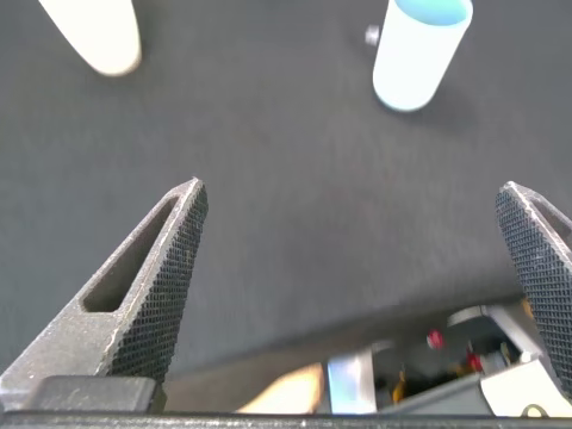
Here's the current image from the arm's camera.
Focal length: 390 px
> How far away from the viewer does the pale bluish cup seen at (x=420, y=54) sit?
Somewhere near 0.324 metres.
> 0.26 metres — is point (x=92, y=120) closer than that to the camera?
No.
